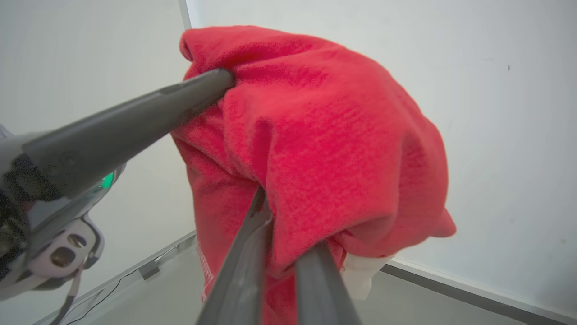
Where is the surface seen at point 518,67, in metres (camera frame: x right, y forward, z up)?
(0.406, 0.367, 0.196)

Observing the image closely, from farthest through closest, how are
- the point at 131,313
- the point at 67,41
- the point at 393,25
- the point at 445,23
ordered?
the point at 131,313 → the point at 67,41 → the point at 393,25 → the point at 445,23

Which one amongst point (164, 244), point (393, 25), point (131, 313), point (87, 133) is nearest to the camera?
point (87, 133)

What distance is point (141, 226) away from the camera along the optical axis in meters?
0.802

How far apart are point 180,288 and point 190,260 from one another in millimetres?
139

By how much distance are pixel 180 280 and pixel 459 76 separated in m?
1.039

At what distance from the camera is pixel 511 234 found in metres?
0.457

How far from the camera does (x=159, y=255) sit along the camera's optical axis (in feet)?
2.877

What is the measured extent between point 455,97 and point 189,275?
100.2 cm

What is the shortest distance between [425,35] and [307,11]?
0.300m

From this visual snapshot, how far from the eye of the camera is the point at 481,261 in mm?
513

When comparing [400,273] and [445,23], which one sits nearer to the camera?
[445,23]

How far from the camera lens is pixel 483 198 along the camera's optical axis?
47.0 cm

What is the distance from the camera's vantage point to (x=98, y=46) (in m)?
0.610

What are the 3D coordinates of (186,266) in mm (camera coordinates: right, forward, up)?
(-422, 886, -363)

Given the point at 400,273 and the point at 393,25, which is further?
the point at 400,273

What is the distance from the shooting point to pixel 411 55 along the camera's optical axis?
18.30 inches

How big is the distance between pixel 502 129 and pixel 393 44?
28.1 centimetres

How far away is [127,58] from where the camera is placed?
2.197 feet

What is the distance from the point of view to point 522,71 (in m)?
0.365

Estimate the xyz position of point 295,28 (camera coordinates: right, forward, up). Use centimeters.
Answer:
(1.4, 60.3, 41.3)

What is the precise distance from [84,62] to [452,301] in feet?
4.070

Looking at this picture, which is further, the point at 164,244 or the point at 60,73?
the point at 164,244
